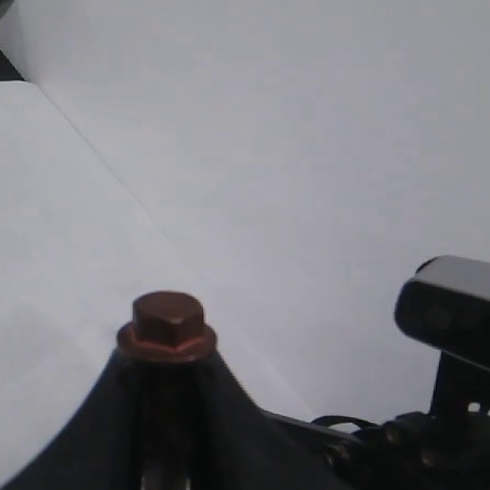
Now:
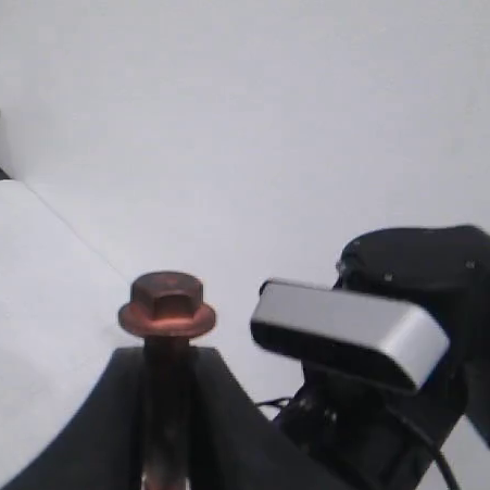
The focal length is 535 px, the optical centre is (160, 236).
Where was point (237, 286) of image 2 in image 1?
[277, 235]
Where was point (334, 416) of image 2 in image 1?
moved
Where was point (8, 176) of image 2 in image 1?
[20, 76]
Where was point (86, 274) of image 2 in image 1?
[104, 203]
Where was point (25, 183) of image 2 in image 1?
[40, 87]
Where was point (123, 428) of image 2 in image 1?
on the gripper
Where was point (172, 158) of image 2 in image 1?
[220, 74]
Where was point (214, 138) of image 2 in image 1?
[276, 55]
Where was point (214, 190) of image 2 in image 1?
[266, 120]
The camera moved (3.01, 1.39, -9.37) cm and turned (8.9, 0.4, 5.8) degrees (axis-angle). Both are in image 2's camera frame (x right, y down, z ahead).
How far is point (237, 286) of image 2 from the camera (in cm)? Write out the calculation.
In image 1: (277, 235)
Lens distortion: small
Without the rotation = (277, 235) rotated by (-8.9, -0.4, -5.8) degrees = (278, 307)
Shift in x = 278 - 237 = 41 px
Pixels from centre = 278 - 160 = 118 px
Depth = (focal length × move right - pixels from centre × move ahead) / shift = (535 × 3.01 - 118 × (-9.37)) / 41 = (1610.35 - (-1105.66)) / 41 = 2716.01 / 41 = 66.2 cm
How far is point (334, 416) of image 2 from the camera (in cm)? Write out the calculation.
In image 1: it moved, so can't triangulate
Estimated depth ≈ 23.9 cm
